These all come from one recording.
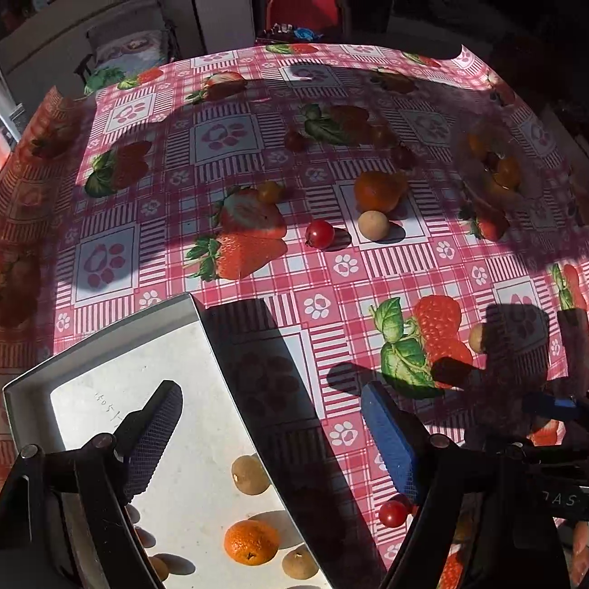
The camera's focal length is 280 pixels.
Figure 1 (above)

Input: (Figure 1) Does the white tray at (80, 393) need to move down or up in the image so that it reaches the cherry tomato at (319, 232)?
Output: Up
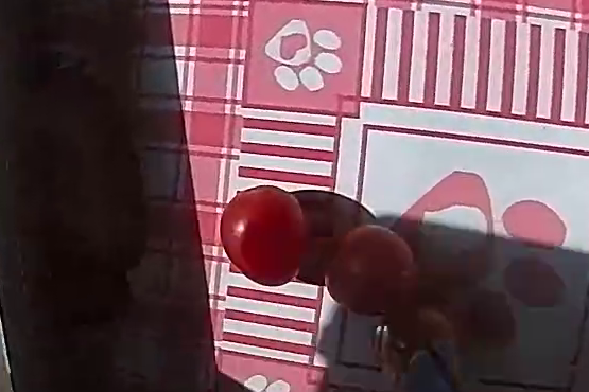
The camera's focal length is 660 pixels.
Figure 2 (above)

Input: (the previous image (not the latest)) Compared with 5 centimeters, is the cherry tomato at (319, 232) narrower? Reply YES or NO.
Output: YES
